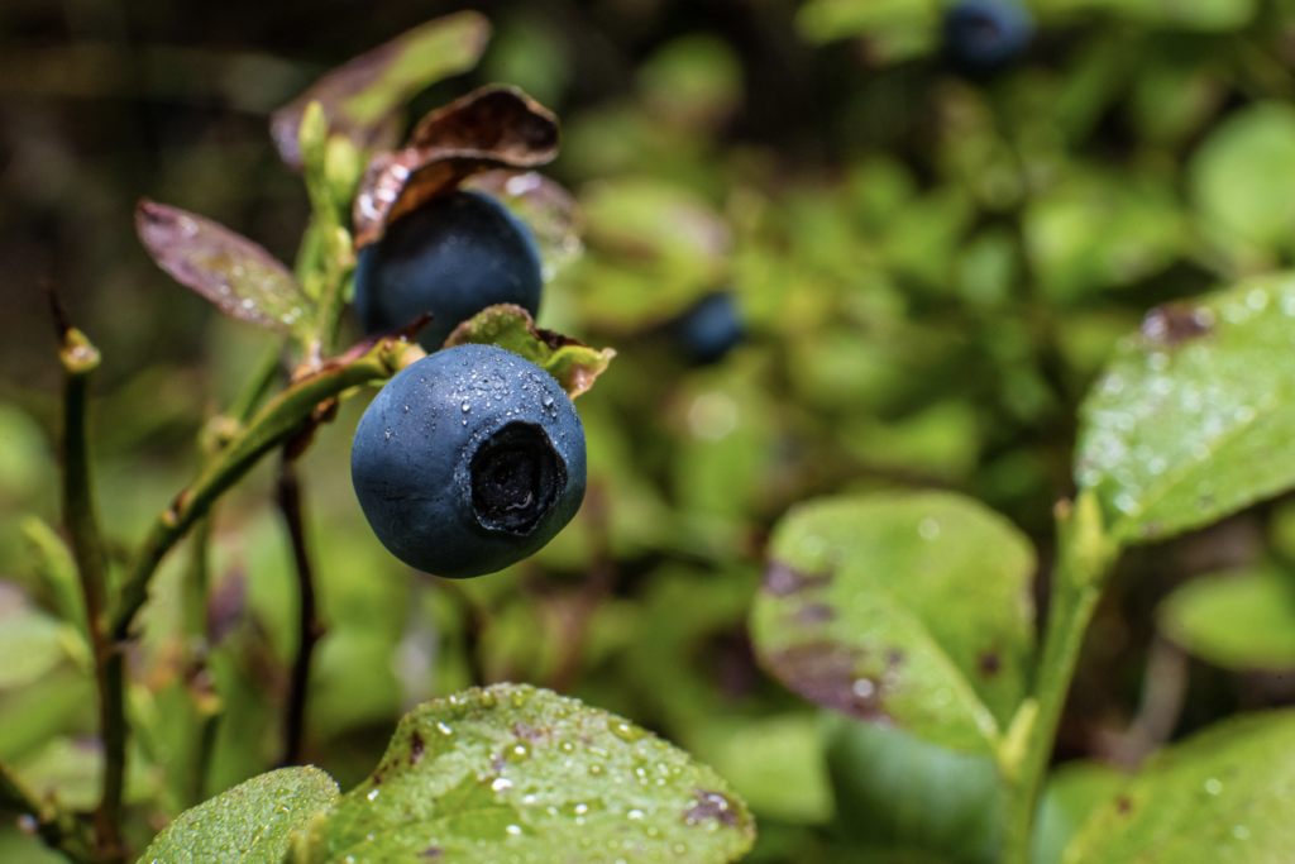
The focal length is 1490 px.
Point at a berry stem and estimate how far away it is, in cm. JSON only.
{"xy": [306, 611], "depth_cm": 5.9}
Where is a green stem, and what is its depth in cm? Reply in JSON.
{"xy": [245, 459], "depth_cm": 5.0}
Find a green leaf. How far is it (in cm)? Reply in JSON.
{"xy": [902, 614], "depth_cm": 6.5}
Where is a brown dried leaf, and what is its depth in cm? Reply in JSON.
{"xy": [383, 85], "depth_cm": 6.2}
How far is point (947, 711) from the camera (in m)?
0.06
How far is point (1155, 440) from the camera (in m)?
0.06
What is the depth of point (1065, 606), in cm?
5.8
